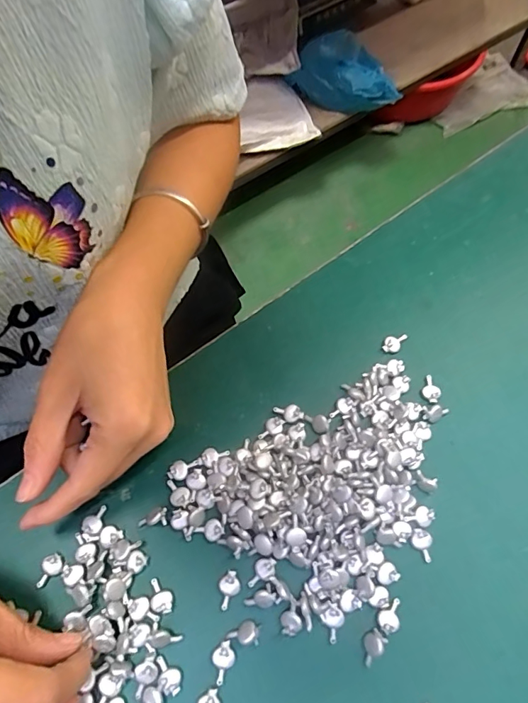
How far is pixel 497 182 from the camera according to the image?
353mm

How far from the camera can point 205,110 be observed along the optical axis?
316 mm

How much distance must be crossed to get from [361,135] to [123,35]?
1332mm

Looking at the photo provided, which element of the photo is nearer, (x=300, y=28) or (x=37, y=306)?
(x=37, y=306)

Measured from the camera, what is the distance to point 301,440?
0.265 m

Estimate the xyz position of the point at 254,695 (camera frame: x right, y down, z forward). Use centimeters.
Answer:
(-0.4, 16.7, 21.9)

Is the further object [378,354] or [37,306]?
[378,354]

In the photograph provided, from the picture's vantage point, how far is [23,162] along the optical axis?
7.45 inches

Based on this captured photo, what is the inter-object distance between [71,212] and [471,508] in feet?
0.857

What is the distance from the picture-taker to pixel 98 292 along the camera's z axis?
0.231 metres

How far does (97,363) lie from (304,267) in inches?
40.24

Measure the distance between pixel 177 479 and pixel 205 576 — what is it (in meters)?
0.053

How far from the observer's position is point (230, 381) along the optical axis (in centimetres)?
28.8

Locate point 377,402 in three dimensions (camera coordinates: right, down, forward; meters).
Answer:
(0.069, 0.031, 0.276)

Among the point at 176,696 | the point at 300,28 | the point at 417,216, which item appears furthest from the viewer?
the point at 300,28

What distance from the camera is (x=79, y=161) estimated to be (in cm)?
20.4

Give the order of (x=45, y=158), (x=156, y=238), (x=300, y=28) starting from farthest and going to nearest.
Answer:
(x=300, y=28) > (x=156, y=238) > (x=45, y=158)

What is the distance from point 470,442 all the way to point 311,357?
109mm

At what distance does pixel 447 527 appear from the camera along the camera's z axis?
9.82 inches

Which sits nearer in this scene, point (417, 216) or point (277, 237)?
point (417, 216)

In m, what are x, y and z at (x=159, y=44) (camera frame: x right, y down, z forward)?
(-0.055, -0.162, 0.239)

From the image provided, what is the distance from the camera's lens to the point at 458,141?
53.84 inches

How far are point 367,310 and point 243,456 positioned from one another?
13.0 cm
